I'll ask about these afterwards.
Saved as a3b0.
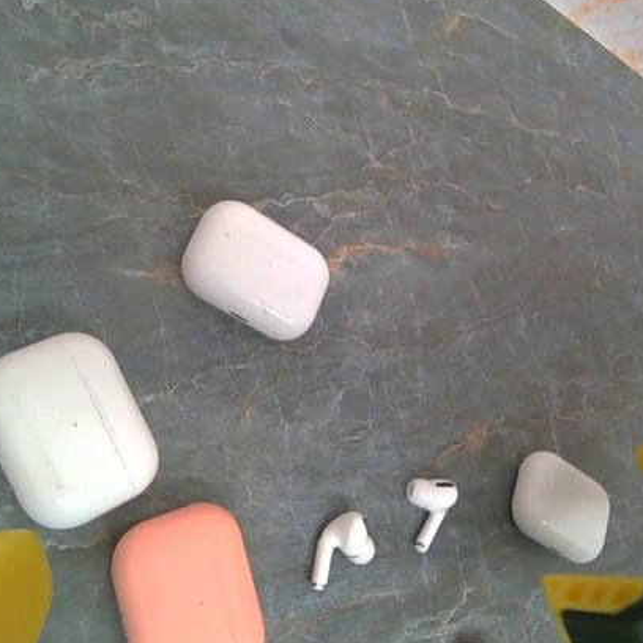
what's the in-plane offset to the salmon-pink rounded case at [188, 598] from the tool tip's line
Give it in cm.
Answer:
Left 5.4 cm; down 9.4 cm
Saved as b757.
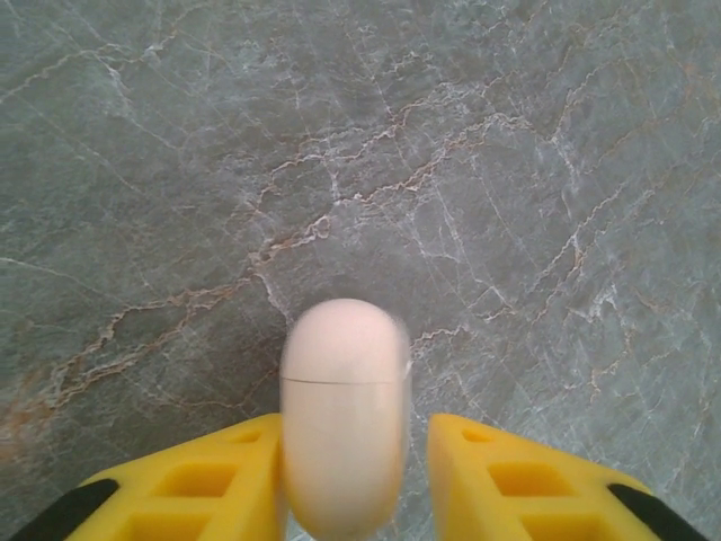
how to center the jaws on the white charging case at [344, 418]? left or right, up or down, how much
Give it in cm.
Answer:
Left 0.3 cm; up 1.3 cm
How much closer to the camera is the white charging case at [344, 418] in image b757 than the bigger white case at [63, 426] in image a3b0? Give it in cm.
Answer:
11.3 cm
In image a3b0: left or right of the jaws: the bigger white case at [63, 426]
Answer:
Left
